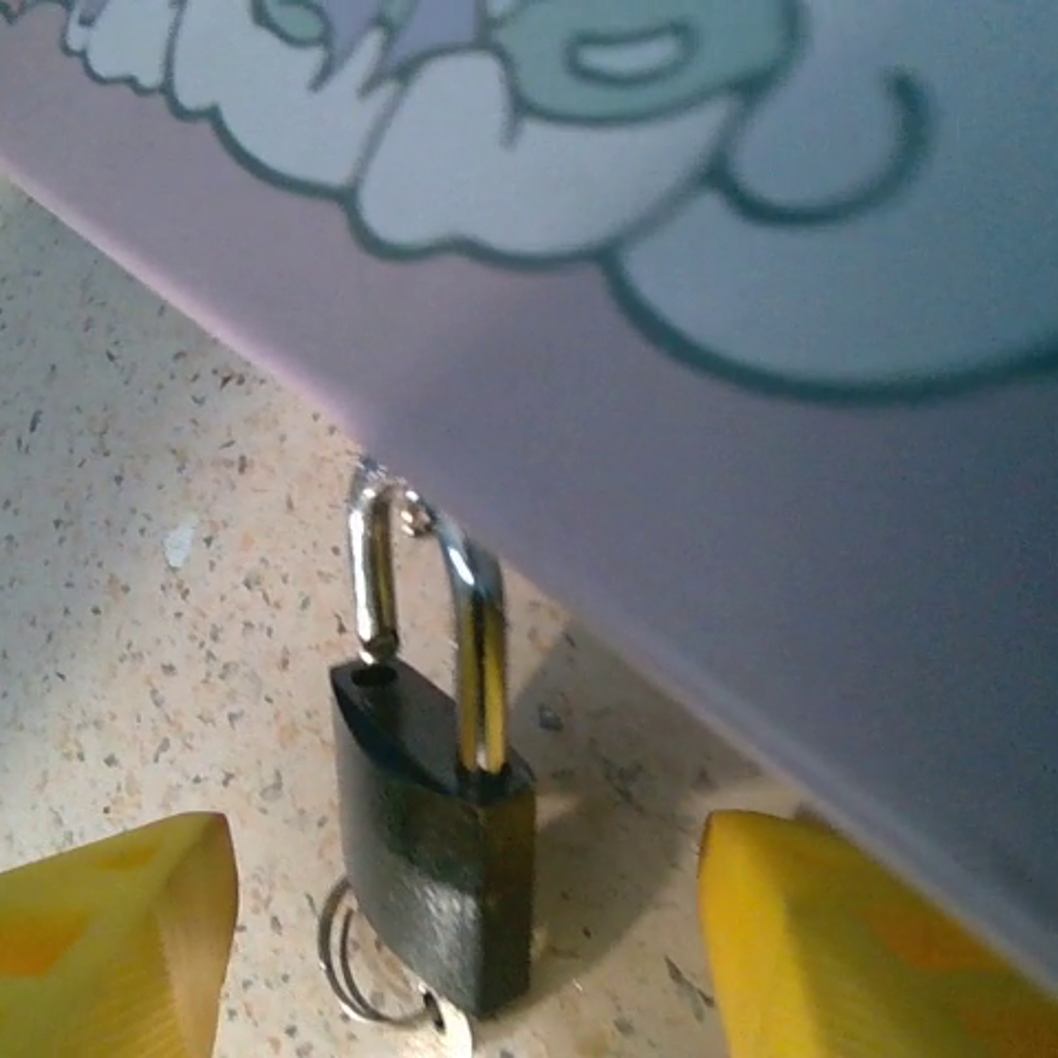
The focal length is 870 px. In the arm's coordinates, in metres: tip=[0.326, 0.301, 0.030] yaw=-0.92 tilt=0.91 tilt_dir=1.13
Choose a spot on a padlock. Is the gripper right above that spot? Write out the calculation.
Padlock: at (439, 856)
Spot straight below the gripper: (465, 858)
Gap right in the image ≈ 0.001 m
Gap up in the image ≈ 0.000 m
Image right, in the arm's axes = (cos(yaw), sin(yaw)) = (cos(-0.92), sin(-0.92)) = (0.606, -0.796)
Image up, in the arm's axes = (-sin(yaw), cos(yaw)) = (0.796, 0.606)
Move = gap right × image right + gap up × image up = 0.001 × (0.606, -0.796) + 0.000 × (0.796, 0.606) = (0.001, -0.001) m
Goal = tip + move = (0.326, 0.301) + (0.001, -0.001) = (0.327, 0.300) m
Distance to move = √(0.001² + (-0.001)²) = 0.001 m
Lined up (within 0.02 m)? 0.001 < 0.02, so yes
